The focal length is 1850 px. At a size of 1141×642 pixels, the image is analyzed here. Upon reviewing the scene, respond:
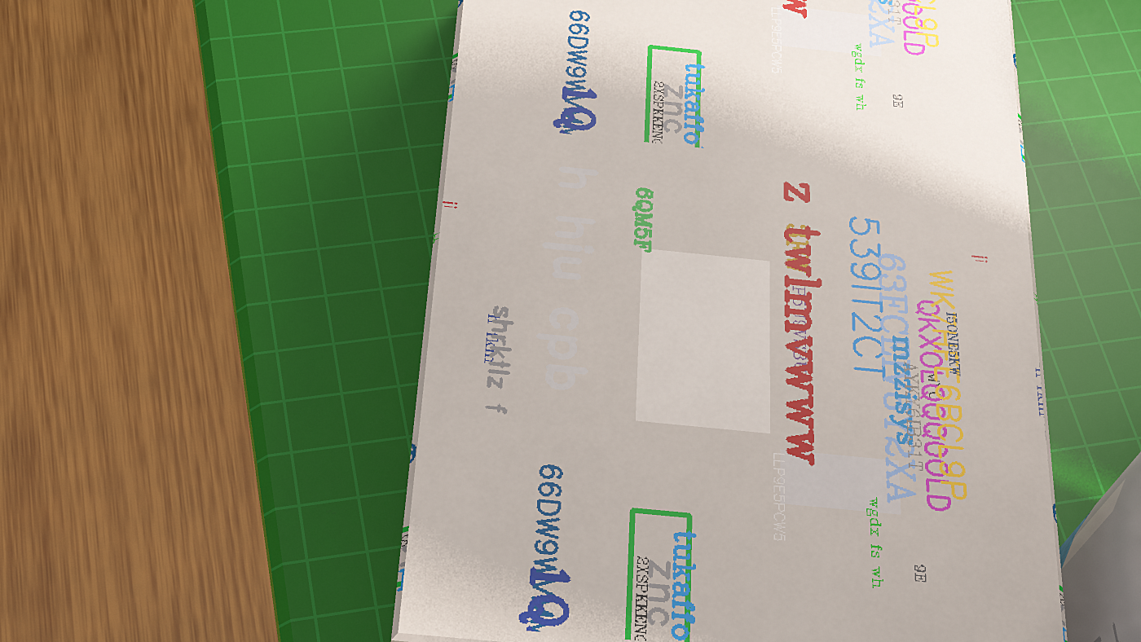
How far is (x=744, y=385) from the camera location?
0.862 feet

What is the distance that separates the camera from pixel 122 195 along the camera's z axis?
4.702 ft

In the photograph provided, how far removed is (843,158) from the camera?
0.285 metres

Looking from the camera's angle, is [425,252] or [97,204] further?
[97,204]

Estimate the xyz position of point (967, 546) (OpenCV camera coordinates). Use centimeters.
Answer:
(5.4, 3.1, 25.4)

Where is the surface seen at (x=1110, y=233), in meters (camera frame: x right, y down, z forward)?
(0.107, -0.017, 0.367)

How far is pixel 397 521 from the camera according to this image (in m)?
0.320

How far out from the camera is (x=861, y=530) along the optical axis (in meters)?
0.253

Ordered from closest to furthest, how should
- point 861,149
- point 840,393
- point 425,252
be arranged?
point 840,393
point 861,149
point 425,252

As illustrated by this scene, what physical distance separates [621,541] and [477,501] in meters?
0.020

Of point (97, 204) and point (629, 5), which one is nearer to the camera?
point (629, 5)

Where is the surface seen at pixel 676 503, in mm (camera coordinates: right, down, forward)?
(14, 25, 252)

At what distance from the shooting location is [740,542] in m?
0.250

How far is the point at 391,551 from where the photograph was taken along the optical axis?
1.039 feet

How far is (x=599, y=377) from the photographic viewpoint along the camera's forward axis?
0.856ft

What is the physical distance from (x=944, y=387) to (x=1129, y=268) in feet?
0.372

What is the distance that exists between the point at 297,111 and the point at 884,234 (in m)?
0.133

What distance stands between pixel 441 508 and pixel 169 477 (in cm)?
110.8

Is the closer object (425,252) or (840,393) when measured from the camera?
(840,393)

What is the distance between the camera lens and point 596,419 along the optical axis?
0.845ft

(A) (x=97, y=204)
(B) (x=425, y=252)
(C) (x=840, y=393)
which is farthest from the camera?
(A) (x=97, y=204)

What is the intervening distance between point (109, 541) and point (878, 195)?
1.089 metres

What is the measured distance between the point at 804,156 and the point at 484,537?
81 mm
